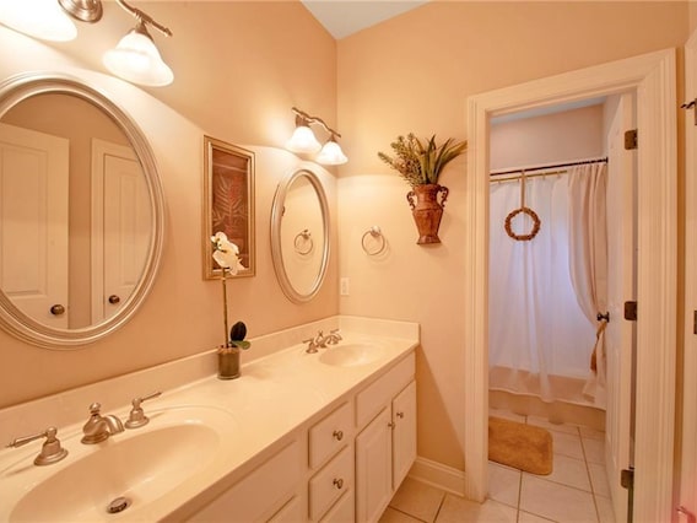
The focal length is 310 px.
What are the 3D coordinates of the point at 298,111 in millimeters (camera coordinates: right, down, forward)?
(-287, -850, 1745)

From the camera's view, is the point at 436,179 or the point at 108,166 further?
the point at 436,179

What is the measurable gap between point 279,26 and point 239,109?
2.06 feet

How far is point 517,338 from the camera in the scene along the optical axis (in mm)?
2877

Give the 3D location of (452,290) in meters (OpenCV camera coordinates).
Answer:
(0.59, 0.17, 1.82)

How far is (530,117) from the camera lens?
9.65ft

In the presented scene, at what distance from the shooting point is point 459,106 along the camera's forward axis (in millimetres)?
1795

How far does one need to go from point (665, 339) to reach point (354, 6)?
2320 millimetres

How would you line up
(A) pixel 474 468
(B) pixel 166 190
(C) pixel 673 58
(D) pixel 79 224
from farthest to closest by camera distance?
1. (A) pixel 474 468
2. (C) pixel 673 58
3. (B) pixel 166 190
4. (D) pixel 79 224

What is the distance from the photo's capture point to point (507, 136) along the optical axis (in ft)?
9.99

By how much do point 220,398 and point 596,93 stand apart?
208cm

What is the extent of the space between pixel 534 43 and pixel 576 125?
1534 mm

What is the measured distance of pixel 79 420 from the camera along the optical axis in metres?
0.89

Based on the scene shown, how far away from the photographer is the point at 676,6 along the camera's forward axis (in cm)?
138

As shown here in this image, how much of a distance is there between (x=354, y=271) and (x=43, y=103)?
65.3 inches

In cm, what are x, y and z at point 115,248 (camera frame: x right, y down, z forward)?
(-78, -4, 100)

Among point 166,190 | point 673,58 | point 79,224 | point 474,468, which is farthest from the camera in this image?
point 474,468

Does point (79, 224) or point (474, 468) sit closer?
point (79, 224)

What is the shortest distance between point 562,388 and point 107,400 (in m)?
3.13

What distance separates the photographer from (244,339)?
1346 millimetres

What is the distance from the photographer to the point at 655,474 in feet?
4.61

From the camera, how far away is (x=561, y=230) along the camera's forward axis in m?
2.74

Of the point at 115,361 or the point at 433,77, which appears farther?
the point at 433,77
